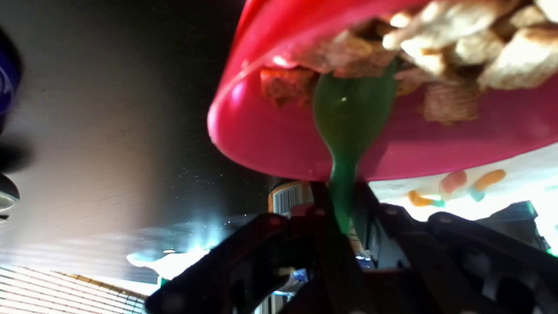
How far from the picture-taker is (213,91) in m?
0.163

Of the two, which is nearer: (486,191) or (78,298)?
(486,191)

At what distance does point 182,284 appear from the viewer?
8.8 cm

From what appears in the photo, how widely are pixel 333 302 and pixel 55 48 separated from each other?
14.8 cm

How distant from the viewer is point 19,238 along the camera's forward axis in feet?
1.263

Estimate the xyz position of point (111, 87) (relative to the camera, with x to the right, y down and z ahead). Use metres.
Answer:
(-0.084, -0.036, 0.158)

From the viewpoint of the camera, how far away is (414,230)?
0.350 ft

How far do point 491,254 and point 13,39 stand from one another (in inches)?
7.72

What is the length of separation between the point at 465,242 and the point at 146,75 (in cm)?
15.0

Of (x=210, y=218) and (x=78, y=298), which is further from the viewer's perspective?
(x=78, y=298)

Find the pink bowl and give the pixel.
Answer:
(270, 146)

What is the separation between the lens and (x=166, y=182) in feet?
0.851

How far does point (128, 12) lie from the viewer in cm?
12.2

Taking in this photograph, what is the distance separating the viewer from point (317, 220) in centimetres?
12.1

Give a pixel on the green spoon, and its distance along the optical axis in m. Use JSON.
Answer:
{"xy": [348, 114], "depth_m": 0.129}

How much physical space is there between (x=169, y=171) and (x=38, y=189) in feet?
0.382

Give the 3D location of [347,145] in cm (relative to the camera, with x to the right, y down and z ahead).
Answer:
(2.8, -0.6, 13.5)

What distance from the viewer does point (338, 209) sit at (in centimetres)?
15.0

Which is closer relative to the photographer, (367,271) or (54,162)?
(367,271)
